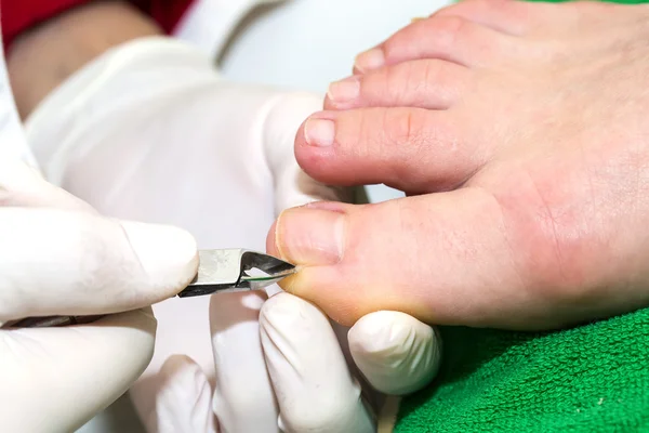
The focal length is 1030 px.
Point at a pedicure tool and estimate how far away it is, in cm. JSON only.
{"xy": [204, 281], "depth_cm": 25.5}
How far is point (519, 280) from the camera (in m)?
0.260
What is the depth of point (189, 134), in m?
0.336
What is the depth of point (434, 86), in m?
0.302
